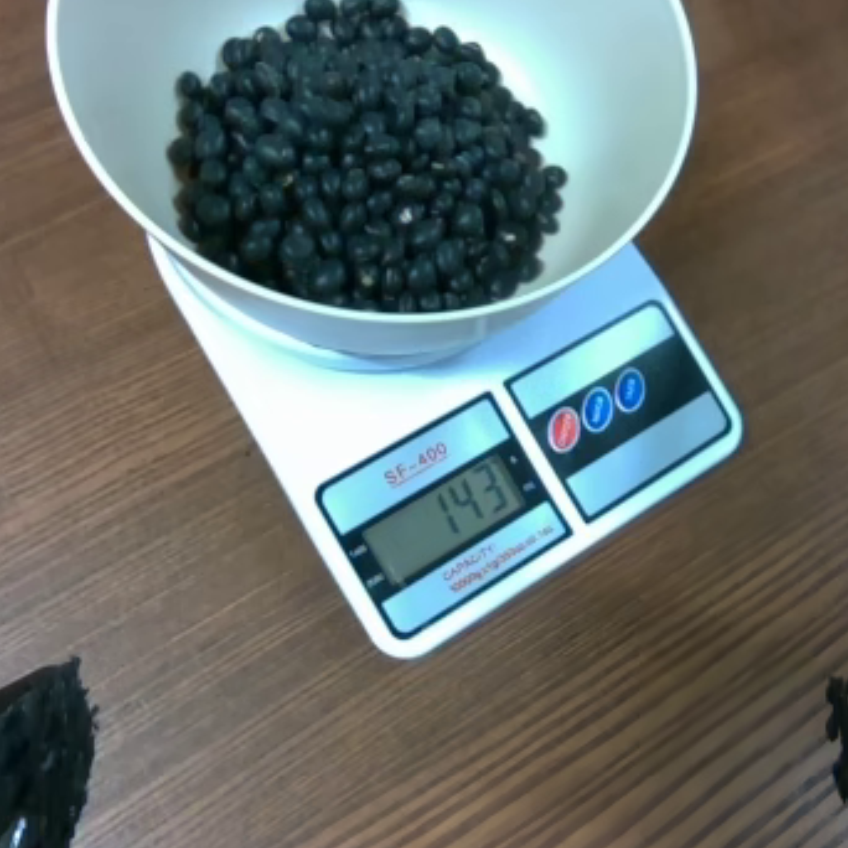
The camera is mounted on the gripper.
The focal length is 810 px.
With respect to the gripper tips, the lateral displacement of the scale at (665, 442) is 64 mm to the right.
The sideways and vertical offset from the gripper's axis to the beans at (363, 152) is 36 mm to the left and 41 mm up.
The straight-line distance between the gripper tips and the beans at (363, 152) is 191 mm.
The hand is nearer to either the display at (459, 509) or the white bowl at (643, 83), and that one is the display.
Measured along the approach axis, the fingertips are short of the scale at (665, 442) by 181 mm.
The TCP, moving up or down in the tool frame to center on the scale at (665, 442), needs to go 55 mm down.
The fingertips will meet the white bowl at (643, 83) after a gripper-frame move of 47 mm to the right, 60 mm up and 189 mm forward.
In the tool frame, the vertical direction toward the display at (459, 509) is down.
